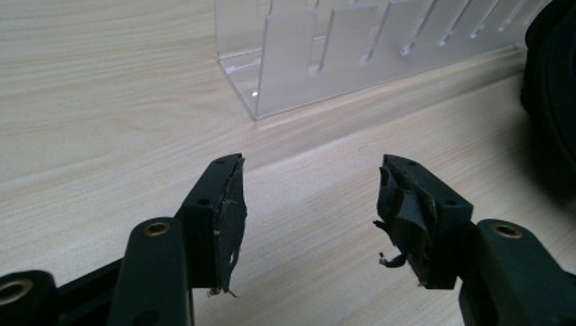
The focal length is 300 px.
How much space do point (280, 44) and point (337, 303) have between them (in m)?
0.127

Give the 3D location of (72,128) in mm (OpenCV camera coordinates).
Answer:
(-122, -20, 165)

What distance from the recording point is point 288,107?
0.195 metres

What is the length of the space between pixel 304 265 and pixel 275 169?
2.23 inches

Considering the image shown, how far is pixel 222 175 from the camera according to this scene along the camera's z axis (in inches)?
3.43

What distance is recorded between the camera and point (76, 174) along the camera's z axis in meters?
0.150

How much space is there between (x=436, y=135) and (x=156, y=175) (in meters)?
0.186

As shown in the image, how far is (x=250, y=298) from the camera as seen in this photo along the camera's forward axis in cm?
13.1

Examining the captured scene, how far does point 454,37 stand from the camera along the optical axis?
0.740 ft

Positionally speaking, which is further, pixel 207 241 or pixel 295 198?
pixel 295 198

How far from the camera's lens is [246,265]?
0.138m

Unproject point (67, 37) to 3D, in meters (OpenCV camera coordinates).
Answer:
(-0.156, -0.089, 0.206)

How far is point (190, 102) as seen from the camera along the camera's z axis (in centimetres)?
19.0

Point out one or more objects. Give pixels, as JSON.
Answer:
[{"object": "clear acrylic rack", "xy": [353, 56]}]

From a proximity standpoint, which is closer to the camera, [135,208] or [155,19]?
[135,208]

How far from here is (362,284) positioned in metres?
0.142

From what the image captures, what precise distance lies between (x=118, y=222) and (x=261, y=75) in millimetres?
102
